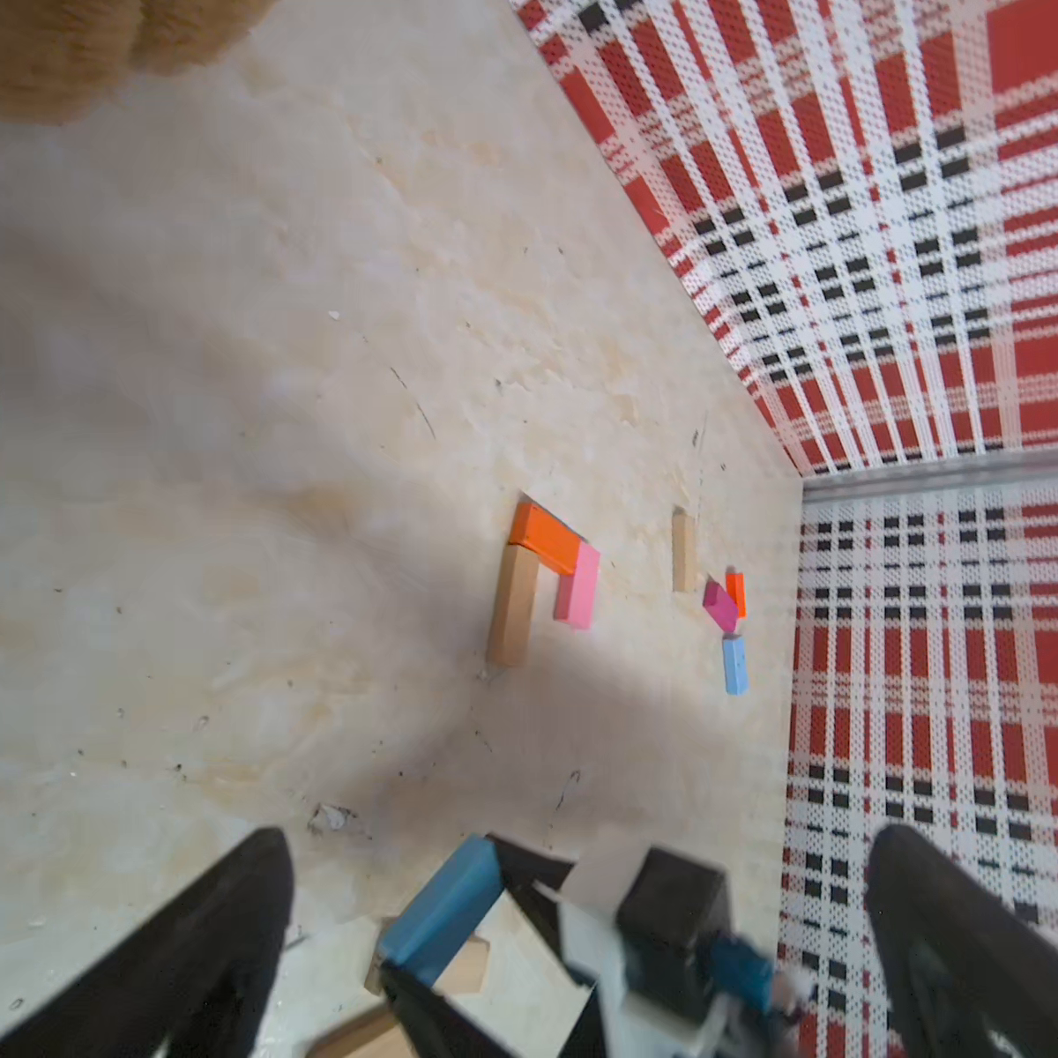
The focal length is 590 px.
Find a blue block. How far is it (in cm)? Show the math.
Position in the image: (437, 923)
Endpoints: (422, 889), (474, 929)
Size in pixels = √((474 - 422)² + (929 - 889)²) = 66 px
Physical size ≈ 2.8 cm
Distance = focal length · physical size / size in pixels = 590 · 2.8 / 66 = 25.0 cm
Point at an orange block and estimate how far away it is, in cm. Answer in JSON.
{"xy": [543, 534], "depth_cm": 42.9}
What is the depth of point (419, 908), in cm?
24.8
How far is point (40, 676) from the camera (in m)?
0.218
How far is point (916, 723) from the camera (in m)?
0.819
